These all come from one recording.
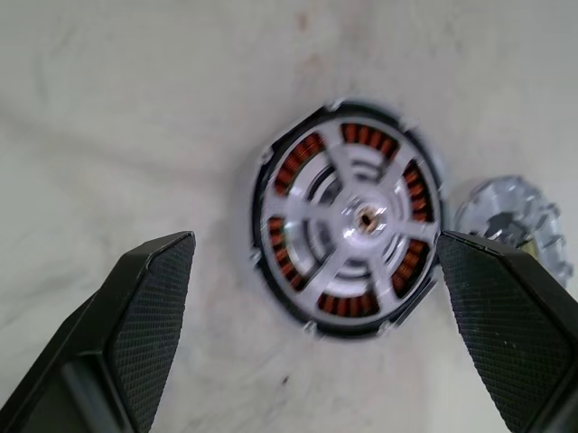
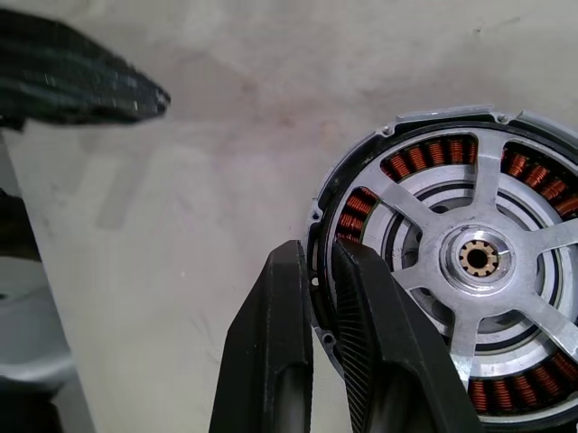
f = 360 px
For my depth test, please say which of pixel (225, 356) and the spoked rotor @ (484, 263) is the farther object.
The more distant is the spoked rotor @ (484, 263).
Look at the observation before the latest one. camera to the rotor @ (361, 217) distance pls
About 143 mm from the camera.
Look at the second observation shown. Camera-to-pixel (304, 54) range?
166 mm, roughly.
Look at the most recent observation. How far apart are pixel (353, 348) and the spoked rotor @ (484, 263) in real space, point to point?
About 47 mm.
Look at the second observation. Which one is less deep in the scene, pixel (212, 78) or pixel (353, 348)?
Pixel (353, 348) is the nearer one.
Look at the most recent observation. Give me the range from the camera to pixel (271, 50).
Its depth is about 170 mm.
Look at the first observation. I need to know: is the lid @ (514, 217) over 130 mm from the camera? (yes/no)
yes
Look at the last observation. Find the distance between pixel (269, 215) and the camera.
Roughly 151 mm from the viewpoint.
